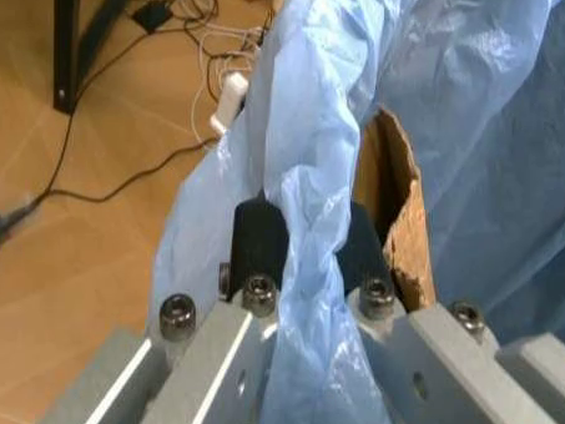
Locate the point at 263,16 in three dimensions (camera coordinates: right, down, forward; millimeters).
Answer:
(-89, -702, 1916)

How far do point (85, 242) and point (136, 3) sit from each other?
897mm

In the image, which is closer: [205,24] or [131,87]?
[131,87]

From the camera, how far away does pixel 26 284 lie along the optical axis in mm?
908

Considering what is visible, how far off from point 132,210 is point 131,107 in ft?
1.06

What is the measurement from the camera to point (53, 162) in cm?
108.8

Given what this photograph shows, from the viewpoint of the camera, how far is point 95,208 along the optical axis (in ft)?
3.52

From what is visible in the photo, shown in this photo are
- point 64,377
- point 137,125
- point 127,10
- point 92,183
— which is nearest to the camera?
point 64,377

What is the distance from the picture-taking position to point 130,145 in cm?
122.6

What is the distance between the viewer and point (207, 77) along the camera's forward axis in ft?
5.03

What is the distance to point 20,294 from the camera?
2.930 ft

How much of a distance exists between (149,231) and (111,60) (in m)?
0.56

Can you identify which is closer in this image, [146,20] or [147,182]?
[147,182]

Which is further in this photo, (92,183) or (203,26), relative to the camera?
(203,26)

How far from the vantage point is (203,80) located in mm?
1515

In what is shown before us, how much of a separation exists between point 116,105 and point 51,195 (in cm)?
34.0

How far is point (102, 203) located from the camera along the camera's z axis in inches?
42.87

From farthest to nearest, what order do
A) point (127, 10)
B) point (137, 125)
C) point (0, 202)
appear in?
point (127, 10) → point (137, 125) → point (0, 202)

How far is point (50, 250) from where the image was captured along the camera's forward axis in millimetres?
969

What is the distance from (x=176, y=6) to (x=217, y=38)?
0.20 m

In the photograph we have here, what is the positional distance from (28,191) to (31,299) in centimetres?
24.3

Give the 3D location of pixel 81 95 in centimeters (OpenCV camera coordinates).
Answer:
(-63.8, -27.8, 124.3)

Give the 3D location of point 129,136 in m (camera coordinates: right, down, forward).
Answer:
(-0.480, -0.177, 1.239)
